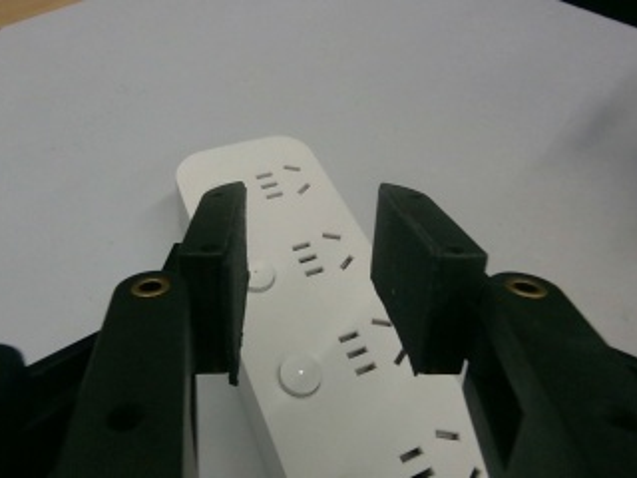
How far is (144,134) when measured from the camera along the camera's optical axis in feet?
0.818

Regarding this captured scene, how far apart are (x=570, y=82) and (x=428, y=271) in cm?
33.1

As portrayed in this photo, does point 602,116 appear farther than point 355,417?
Yes

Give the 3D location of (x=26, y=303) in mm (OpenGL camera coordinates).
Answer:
(-128, -28, -178)

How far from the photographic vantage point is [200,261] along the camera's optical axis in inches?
3.01

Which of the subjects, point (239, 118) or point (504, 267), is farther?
point (239, 118)

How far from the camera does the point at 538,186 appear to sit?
0.266 metres

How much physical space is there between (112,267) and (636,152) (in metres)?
0.326

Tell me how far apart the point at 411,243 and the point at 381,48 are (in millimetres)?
290

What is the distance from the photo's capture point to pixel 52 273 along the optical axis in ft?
0.617

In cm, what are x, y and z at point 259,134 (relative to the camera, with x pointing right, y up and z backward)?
(-3.6, 6.4, -26.2)

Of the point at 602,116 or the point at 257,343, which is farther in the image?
the point at 602,116

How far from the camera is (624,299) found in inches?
8.83

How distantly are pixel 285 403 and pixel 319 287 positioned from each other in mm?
46

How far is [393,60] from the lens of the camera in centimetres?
33.0

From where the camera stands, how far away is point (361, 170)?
255mm

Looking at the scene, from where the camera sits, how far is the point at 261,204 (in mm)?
189

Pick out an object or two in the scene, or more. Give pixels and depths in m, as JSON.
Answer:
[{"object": "strip", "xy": [277, 166], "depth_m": 0.204}]
